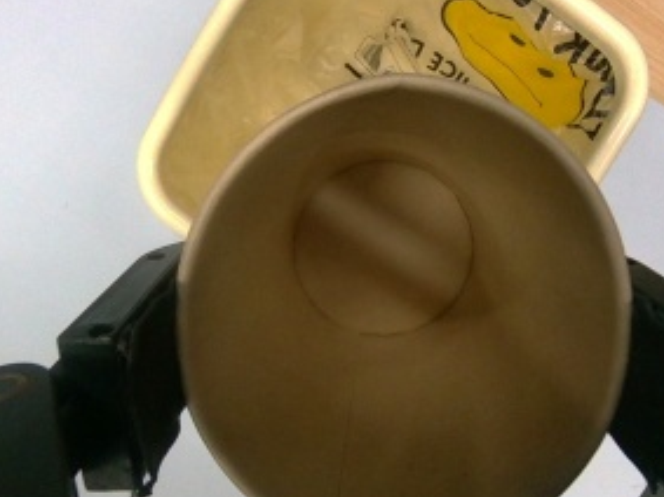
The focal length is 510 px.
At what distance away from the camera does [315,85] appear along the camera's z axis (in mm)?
323

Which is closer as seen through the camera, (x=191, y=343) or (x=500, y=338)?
(x=191, y=343)

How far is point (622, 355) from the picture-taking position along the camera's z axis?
2.99 inches

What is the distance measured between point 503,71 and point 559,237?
0.207 m

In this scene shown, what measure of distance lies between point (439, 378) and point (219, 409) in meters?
0.063

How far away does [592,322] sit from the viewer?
8.2 cm

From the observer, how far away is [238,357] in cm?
9.5

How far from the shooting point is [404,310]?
6.49 inches

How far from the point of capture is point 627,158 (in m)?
0.345

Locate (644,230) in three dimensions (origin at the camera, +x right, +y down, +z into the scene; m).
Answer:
(0.214, -0.012, 0.349)

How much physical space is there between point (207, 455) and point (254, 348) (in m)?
0.281

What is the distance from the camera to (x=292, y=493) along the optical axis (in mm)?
83

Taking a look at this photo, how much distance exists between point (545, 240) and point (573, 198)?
18 mm

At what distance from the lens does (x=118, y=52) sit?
0.327 meters

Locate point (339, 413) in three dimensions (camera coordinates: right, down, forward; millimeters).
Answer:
(2, 36, 111)

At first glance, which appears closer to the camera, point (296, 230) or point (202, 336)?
point (202, 336)

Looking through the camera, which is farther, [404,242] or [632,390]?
[404,242]
